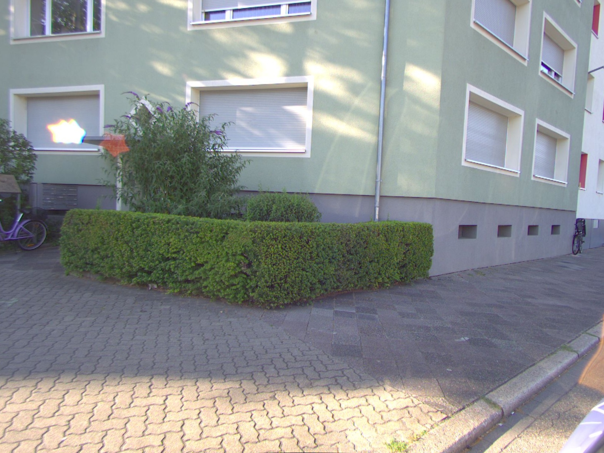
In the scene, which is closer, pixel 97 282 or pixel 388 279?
pixel 97 282

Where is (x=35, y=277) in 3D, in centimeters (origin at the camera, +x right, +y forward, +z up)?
(-405, 573, -74)

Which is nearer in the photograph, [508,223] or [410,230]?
[410,230]

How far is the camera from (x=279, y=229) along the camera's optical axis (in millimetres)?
4868

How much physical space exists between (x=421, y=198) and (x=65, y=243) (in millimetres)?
6443

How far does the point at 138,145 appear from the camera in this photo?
20.4ft

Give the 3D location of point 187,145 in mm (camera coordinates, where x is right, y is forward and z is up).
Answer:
(-1941, 6345, 1329)

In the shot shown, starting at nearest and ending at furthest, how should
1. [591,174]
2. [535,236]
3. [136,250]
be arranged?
1. [136,250]
2. [535,236]
3. [591,174]

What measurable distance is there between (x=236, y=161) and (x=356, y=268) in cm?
418

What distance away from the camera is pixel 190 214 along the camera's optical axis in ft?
18.6

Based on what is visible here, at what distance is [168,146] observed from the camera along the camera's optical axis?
19.7ft

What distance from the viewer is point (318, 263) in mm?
5255

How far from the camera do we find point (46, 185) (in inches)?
331

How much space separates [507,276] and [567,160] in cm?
698

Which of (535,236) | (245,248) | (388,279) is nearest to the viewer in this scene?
(245,248)

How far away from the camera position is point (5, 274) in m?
5.84

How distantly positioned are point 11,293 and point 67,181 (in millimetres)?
6040

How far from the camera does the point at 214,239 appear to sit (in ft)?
16.1

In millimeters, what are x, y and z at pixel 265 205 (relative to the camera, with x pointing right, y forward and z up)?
(-612, 6249, 336)

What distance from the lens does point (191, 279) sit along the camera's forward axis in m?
5.31

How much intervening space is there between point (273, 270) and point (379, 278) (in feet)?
7.61

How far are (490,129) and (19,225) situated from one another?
11096mm

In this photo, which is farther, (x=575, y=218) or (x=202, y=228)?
(x=575, y=218)
